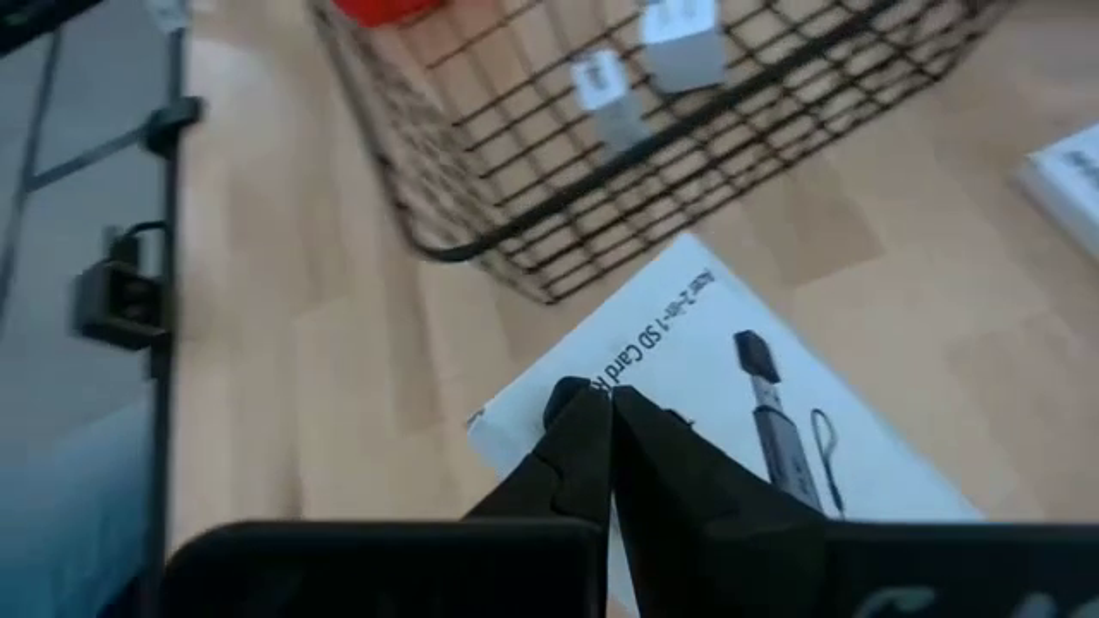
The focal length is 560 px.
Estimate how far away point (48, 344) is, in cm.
166.8
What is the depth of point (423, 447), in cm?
29.5
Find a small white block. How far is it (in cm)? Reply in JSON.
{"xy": [605, 95], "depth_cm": 28.5}
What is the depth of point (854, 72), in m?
0.298
